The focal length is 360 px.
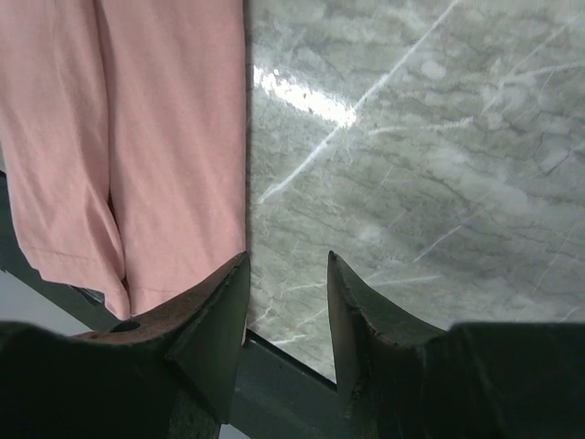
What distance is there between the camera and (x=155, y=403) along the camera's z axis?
0.061 meters

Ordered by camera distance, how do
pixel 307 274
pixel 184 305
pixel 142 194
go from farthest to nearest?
pixel 142 194 → pixel 307 274 → pixel 184 305

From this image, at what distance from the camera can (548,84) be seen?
136 millimetres

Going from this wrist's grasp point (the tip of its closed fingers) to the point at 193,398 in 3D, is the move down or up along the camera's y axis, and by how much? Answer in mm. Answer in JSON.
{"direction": "down", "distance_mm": 20}

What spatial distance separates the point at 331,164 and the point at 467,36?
0.080 m

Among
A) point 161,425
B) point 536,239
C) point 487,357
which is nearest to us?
point 487,357

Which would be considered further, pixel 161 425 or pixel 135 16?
pixel 135 16

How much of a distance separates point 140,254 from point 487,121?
0.239 m

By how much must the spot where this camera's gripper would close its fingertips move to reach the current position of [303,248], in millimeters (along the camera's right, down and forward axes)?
(7, 0, 66)

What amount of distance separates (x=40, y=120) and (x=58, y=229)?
0.286 feet

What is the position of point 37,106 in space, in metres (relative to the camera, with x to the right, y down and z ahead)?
(-0.185, -0.078, 0.250)

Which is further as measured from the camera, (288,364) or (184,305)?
(288,364)

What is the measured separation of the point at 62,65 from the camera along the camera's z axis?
19.9cm

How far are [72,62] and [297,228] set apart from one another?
157 mm

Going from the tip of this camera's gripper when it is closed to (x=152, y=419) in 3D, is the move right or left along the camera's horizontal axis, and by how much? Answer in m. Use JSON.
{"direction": "left", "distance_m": 0.020}

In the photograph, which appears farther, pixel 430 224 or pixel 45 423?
pixel 430 224

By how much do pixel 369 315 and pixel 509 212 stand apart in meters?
0.112

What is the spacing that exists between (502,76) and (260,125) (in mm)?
114

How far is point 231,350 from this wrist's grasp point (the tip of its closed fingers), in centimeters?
4.6

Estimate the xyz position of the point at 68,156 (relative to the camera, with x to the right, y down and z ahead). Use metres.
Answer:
(-0.169, -0.044, 0.259)

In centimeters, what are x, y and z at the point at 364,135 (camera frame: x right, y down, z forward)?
(3.1, -3.9, 17.2)

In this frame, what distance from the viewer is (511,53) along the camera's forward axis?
5.38 inches

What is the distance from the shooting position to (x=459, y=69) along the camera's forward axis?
146 millimetres

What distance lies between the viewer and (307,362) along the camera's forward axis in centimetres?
25.5

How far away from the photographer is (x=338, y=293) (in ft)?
0.348

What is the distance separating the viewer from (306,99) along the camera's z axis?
0.176m

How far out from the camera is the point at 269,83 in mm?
181
